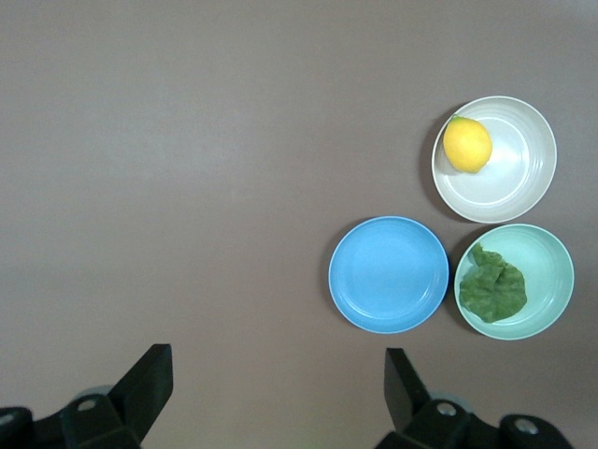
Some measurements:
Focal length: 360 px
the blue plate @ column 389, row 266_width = 7.7 inches.
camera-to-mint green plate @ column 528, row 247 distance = 23.4 inches.
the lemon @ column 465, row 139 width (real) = 2.8 inches.
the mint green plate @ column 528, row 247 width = 7.6 inches.
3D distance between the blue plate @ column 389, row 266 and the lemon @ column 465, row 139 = 9.0 inches.
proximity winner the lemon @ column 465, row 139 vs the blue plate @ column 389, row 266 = The lemon.
